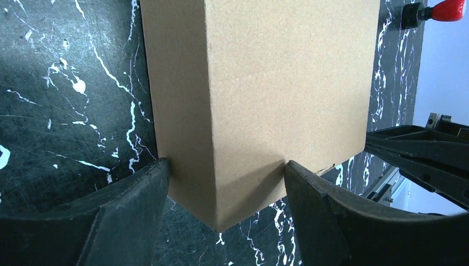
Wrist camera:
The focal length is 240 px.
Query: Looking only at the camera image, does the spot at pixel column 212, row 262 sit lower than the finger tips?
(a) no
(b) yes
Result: b
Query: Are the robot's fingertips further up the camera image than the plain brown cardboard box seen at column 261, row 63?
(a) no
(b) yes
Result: a
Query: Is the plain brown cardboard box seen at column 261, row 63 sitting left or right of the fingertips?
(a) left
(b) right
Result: b
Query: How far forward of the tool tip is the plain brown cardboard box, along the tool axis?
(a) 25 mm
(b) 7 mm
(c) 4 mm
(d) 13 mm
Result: a
